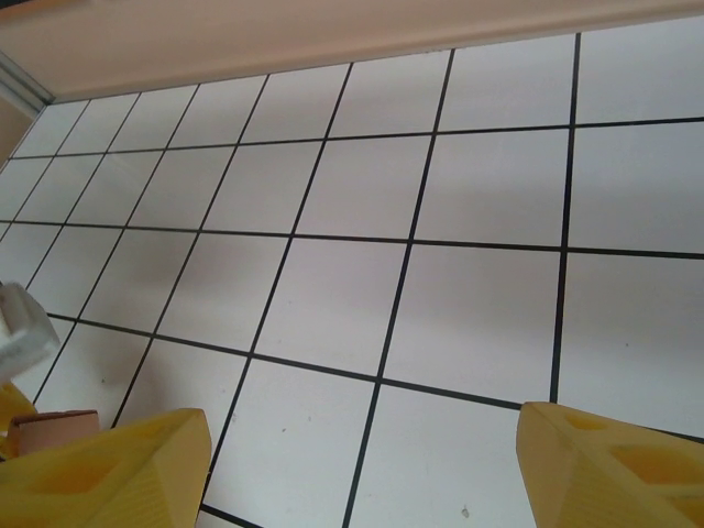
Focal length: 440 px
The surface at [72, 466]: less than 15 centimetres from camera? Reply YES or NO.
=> YES
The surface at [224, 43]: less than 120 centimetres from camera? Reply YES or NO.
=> YES
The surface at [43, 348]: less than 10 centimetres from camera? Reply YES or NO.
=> NO
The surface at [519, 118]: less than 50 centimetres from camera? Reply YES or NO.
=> YES
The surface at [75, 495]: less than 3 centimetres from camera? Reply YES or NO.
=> NO
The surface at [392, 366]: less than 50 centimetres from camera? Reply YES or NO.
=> YES
